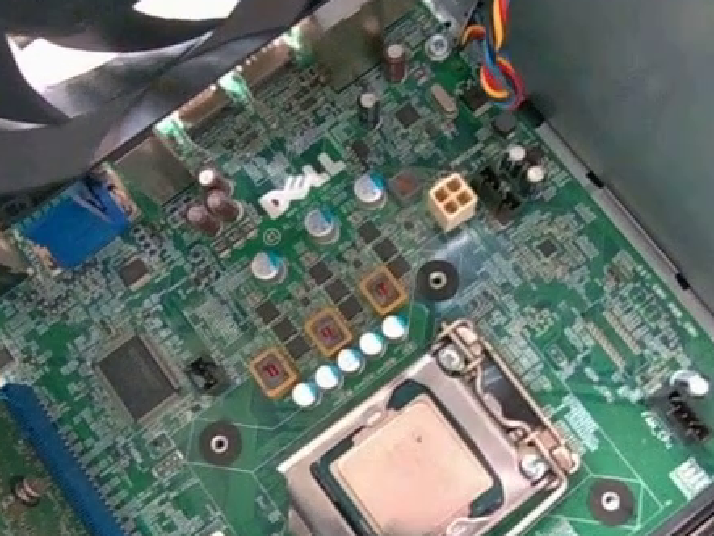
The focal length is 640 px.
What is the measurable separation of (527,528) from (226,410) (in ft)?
0.285

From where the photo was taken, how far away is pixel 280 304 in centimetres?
18.1

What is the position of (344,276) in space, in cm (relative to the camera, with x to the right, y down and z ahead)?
(-0.3, 0.3, 18.1)

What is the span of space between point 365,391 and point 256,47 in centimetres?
8.9

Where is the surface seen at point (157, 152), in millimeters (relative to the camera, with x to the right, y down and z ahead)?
(-51, -29, 167)

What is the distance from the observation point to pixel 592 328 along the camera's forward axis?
0.173 metres

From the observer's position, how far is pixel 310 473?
16.5 cm

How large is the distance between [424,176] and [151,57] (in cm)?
8.0

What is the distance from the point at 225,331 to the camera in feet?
0.591

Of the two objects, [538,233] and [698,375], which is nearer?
[698,375]

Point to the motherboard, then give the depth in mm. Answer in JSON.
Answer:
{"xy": [577, 330], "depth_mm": 173}

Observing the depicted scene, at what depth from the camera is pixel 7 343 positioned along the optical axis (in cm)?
18.4

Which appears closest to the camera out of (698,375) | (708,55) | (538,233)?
(708,55)

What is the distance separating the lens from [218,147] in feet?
0.633

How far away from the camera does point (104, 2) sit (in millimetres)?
108

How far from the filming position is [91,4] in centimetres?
10.6

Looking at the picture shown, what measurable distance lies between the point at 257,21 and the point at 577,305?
0.109 meters

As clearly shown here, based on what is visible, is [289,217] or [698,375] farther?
[289,217]
